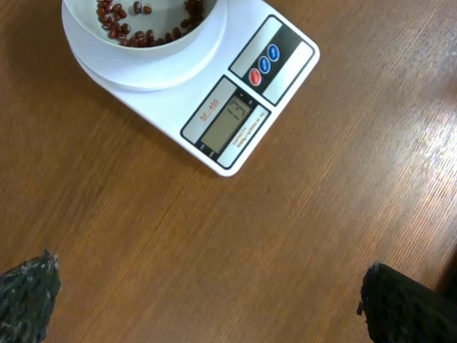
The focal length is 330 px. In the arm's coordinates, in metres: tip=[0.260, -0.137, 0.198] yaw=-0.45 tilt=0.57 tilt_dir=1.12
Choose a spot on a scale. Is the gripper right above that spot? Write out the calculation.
Scale: at (211, 92)
Going straight down, the gripper lands at: (214, 224)
Gap right in the image: about -0.003 m
Gap up in the image: about 0.117 m
Image right, in the arm's axes = (cos(yaw), sin(yaw)) = (cos(-0.45), sin(-0.45)) = (0.900, -0.435)
Image up, in the arm's axes = (-sin(yaw), cos(yaw)) = (0.435, 0.900)
Move = gap right * image right + gap up * image up = -0.003 * (0.900, -0.435) + 0.117 * (0.435, 0.900) = (0.048, 0.107) m
Goal = tip + move = (0.260, -0.137) + (0.048, 0.107) = (0.308, -0.030) m
Length of the move = sqrt(0.048^2 + 0.107^2) = 0.117 m
Lined up (within 0.02 m)? 0.117 >= 0.02, so no
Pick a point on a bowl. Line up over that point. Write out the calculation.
Bowl: at (169, 1)
Going straight down, the gripper lands at: (214, 224)
Gap right in the image: about -0.039 m
Gap up in the image: about 0.190 m
Image right, in the arm's axes = (cos(yaw), sin(yaw)) = (cos(-0.45), sin(-0.45)) = (0.900, -0.435)
Image up, in the arm's axes = (-sin(yaw), cos(yaw)) = (0.435, 0.900)
Move = gap right * image right + gap up * image up = -0.039 * (0.900, -0.435) + 0.190 * (0.435, 0.900) = (0.048, 0.188) m
Goal = tip + move = (0.260, -0.137) + (0.048, 0.188) = (0.308, 0.051) m
Length of the move = sqrt(0.048^2 + 0.188^2) = 0.194 m
Lined up to begin with (within 0.02 m)? 0.194 >= 0.02, so no
